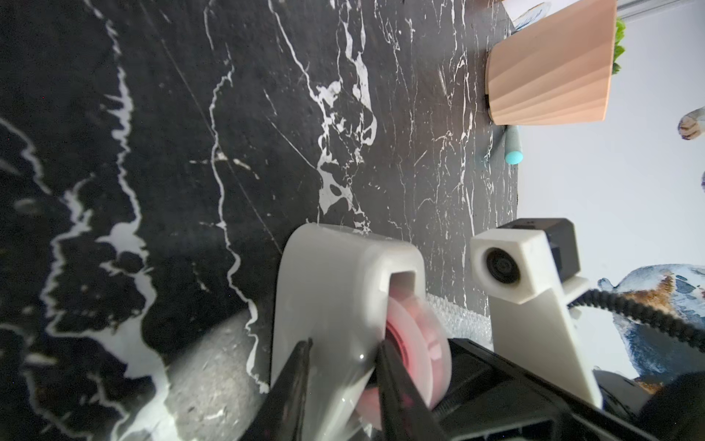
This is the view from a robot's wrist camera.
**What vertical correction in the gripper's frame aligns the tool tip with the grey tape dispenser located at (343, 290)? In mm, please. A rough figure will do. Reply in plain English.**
The gripper's vertical error to the grey tape dispenser located at (343, 290), expressed in its own frame, is 25 mm up.

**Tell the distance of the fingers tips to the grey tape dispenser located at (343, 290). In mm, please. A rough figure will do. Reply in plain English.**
Measured at the fingertips, my distance to the grey tape dispenser located at (343, 290) is 26 mm.

